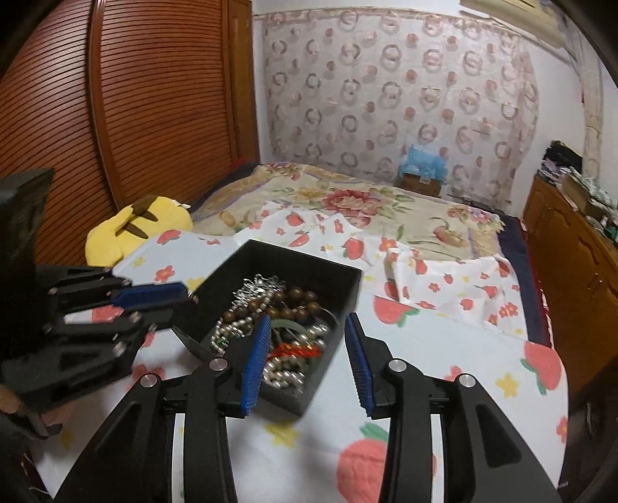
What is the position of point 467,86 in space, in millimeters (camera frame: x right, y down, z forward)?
(1170, -1277, 1082)

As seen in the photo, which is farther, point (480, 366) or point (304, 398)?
point (480, 366)

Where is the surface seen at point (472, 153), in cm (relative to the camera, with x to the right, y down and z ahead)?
(126.6, -83.1, 137.1)

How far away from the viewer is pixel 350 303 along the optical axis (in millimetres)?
186

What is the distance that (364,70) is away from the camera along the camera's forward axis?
136.4 centimetres

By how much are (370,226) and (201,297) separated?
0.80 m

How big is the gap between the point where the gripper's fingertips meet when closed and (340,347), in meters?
0.10

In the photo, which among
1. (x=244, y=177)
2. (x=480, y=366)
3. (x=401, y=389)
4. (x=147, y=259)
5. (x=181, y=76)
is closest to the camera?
(x=401, y=389)

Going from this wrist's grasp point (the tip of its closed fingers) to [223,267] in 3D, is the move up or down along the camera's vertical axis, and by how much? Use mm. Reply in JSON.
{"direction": "up", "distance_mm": 30}

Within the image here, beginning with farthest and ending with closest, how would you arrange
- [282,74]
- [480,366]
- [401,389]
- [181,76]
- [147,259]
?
1. [282,74]
2. [181,76]
3. [147,259]
4. [480,366]
5. [401,389]

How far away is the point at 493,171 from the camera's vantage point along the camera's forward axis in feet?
4.35

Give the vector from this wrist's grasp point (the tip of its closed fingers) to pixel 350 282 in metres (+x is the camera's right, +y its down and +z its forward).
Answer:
(0.038, -0.017, 0.087)

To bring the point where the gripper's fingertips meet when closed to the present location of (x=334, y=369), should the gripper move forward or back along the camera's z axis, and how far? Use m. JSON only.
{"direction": "forward", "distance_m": 0.067}

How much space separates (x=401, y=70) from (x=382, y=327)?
6.274 ft

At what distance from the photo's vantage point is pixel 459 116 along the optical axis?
1272 millimetres

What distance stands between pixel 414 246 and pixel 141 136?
1.12 meters

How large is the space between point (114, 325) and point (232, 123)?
1.28m

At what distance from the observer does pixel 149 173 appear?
29.56 inches

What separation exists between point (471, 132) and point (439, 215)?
1.03m

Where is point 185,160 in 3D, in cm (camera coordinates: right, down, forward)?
(-55.0, -45.2, 90.1)

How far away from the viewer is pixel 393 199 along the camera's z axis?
1078mm

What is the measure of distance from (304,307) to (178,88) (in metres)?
1.06

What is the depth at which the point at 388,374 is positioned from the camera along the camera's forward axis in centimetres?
7.3

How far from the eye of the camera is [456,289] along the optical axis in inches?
22.98

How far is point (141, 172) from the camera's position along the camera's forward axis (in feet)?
2.34

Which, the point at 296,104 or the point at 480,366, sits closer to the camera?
the point at 480,366
